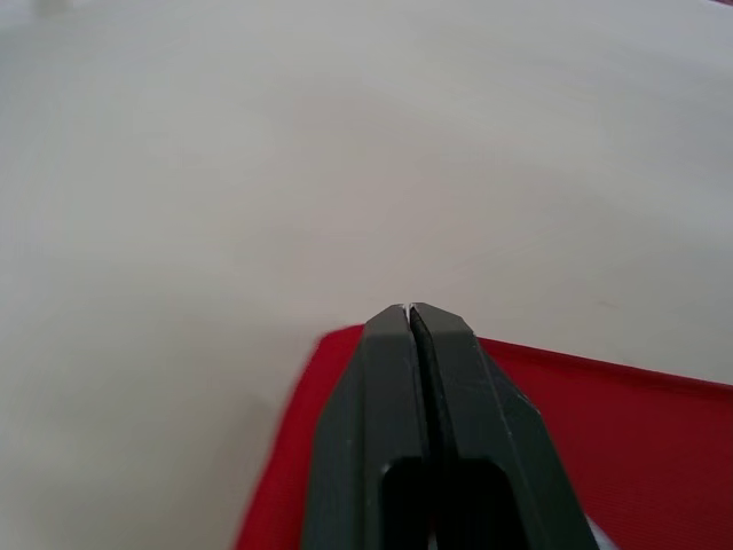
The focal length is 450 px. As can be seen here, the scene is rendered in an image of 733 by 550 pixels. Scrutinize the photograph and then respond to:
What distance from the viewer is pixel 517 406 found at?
2.44 inches

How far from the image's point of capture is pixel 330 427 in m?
0.06

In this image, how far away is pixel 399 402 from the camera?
0.197ft

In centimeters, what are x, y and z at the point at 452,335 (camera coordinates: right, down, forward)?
(1.4, 0.9, 7.4)

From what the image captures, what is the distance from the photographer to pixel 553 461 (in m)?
0.06

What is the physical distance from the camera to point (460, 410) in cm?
6.0

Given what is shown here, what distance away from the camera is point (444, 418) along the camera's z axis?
0.06 metres

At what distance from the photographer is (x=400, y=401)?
2.38 inches

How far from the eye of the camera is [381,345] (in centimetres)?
7.1

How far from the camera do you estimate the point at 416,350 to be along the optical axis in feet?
0.23
